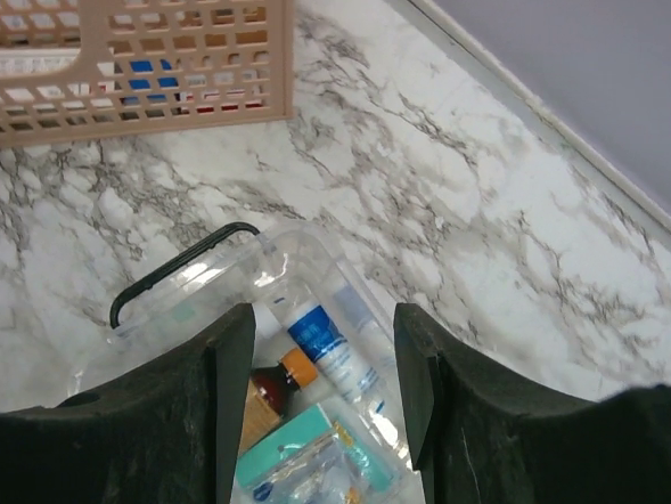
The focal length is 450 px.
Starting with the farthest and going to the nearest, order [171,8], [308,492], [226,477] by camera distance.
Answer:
1. [308,492]
2. [171,8]
3. [226,477]

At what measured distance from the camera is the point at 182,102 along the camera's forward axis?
1.198 ft

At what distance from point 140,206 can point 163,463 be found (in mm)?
348

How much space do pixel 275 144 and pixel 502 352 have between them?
0.274 metres

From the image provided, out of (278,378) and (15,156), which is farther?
(15,156)

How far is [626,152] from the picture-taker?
434mm

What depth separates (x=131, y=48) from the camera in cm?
29.5

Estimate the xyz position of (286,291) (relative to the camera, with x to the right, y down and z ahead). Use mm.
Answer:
(-41, 33, 377)

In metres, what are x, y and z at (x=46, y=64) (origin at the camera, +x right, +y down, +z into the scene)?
(-0.231, -0.149, 0.359)

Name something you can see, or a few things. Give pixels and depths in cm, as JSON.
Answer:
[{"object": "blue-labelled tube", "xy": [327, 344], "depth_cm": 33.5}, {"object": "teal packet", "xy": [308, 458], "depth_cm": 31.1}, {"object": "orange cap", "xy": [300, 367], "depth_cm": 33.0}]

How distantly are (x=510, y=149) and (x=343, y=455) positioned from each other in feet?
1.045

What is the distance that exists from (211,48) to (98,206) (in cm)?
16.7

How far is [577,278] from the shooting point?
0.410m

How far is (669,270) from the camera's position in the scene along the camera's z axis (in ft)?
1.389

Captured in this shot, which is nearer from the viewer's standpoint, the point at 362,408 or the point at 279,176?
the point at 362,408

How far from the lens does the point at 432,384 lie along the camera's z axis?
0.089m

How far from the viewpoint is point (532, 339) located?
39.2 cm

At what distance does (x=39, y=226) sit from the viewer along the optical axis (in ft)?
1.212
